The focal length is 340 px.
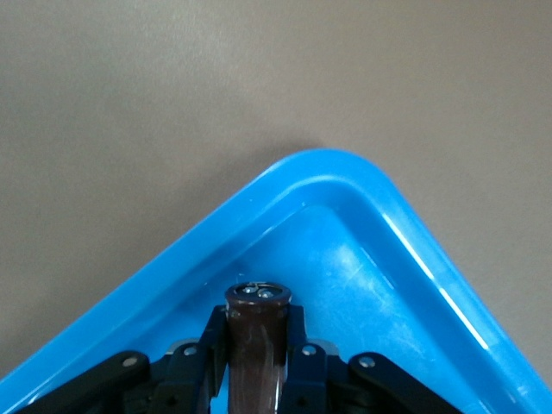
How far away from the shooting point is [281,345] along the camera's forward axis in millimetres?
138

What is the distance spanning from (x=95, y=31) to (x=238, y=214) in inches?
4.62

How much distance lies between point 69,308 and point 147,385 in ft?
0.287

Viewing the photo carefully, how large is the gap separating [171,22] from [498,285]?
8.28 inches

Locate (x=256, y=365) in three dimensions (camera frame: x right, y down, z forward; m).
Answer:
(-0.009, 0.062, 0.134)

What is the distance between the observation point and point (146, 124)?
16.3 cm

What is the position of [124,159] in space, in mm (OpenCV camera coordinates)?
(-76, -25, 164)

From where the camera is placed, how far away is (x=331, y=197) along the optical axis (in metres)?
0.147

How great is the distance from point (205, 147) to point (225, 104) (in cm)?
2.3

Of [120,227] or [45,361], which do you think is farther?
[120,227]

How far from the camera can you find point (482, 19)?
6.44 inches

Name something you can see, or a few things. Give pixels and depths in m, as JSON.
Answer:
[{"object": "dark brown electrolytic capacitor", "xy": [255, 336], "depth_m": 0.134}, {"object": "tray floor", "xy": [415, 260], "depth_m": 0.135}]

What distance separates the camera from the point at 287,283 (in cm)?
16.1

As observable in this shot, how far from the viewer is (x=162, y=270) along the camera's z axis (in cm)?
13.3

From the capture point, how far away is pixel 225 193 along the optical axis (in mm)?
165

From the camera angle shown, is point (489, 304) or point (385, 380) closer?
point (385, 380)

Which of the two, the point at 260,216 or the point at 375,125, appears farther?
the point at 375,125

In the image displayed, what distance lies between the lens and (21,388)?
0.135 metres
